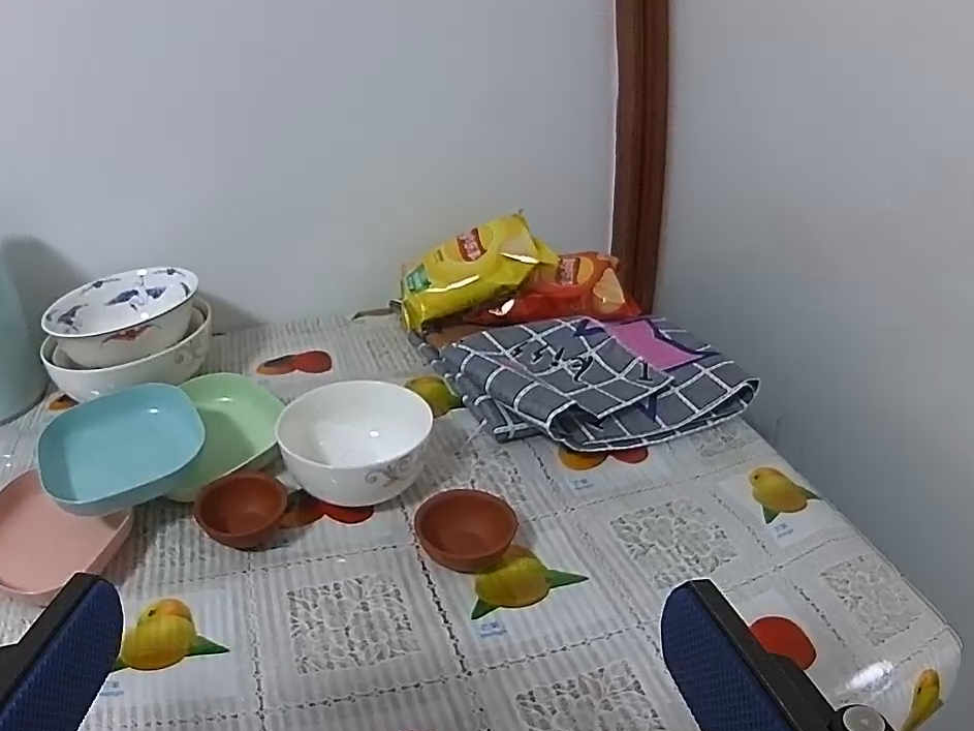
With the gripper camera fixed, should the small brown bowl seen at (x=239, y=508) be shifted right or left to centre it horizontally? right
With the gripper fingers opening to 20 centimetres, is the white bowl seen at (x=354, y=437) too wide to fit between them? Write 1 for yes and 0 for no. 0
So if the white bowl seen at (x=354, y=437) were to go to where the small brown bowl seen at (x=239, y=508) is, what's that move in the camera's left/right, up/down and forward/back? I need it in cm. Roughly is fine. Positive means right and down and forward. -9, +5, -6
